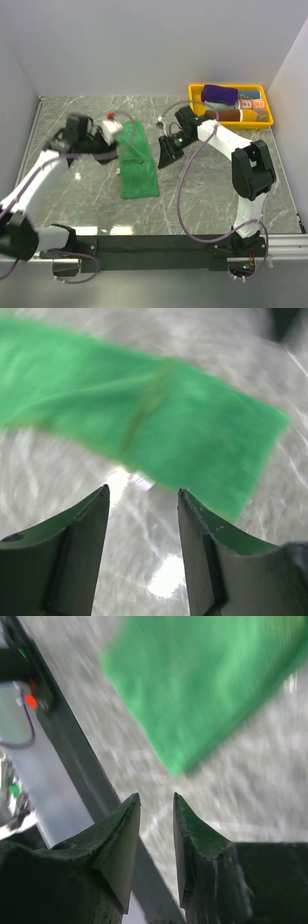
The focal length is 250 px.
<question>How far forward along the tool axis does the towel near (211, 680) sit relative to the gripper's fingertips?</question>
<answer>10.3 cm.</answer>
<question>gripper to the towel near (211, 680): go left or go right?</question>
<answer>Right.</answer>
